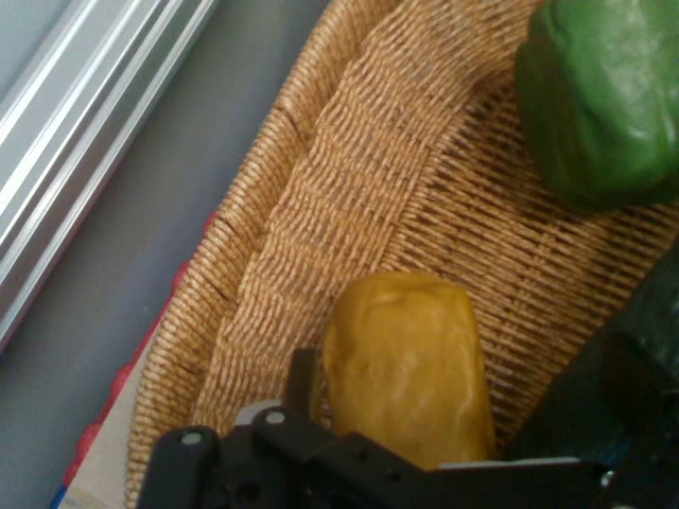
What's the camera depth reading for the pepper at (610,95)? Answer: 219 mm.
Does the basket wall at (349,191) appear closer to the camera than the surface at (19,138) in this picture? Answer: Yes.
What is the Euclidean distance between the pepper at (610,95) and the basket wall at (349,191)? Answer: 106 mm.
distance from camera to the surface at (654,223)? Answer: 264 mm.
